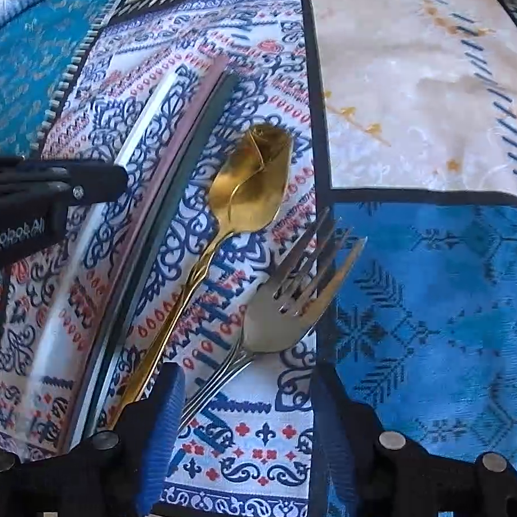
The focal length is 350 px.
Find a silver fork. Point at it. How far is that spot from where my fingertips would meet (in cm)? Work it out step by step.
Where the fingertips would meet: pixel (246, 384), depth: about 12.9 cm
Silver fork: pixel (281, 313), depth: about 13.4 cm
Ahead = object depth - fingertip depth = 13.4 - 12.9 = 0.5 cm
Right of the fingertips: about 1.3 cm
Down from the fingertips: about -2.7 cm
Total distance = sqrt(ahead^2 + right^2 + down^2) = sqrt(0.5^2 + 1.3^2 + (-2.7)^2) = 3.0 cm
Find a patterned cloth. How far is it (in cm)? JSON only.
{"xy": [436, 86], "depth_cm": 14.3}
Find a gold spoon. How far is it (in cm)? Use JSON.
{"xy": [249, 186], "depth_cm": 13.7}
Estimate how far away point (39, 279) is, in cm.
16.5
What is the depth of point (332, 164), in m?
0.144
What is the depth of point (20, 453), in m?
0.143
